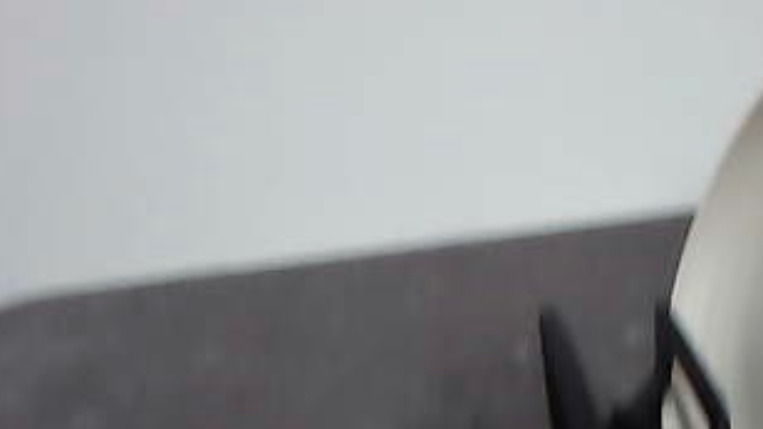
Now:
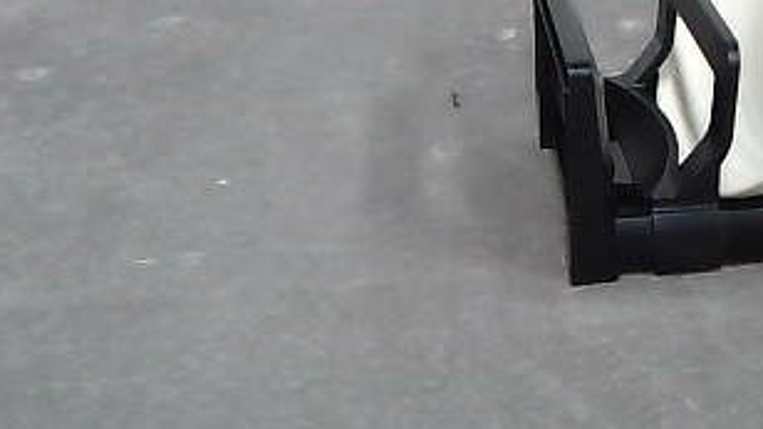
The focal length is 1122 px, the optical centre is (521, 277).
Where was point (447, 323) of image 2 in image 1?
out of view
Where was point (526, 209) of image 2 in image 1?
out of view
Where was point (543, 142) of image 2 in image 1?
out of view
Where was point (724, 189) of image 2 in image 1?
out of view
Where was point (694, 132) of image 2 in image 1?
out of view
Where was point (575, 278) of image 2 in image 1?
out of view
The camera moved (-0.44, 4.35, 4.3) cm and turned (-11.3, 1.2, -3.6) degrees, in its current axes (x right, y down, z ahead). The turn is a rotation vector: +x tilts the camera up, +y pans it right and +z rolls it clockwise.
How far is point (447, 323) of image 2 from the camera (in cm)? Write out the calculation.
Match in image 1: out of view, so can't triangulate
Depth: about 36.8 cm
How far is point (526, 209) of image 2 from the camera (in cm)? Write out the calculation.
Match in image 1: out of view, so can't triangulate
Depth: about 43.0 cm
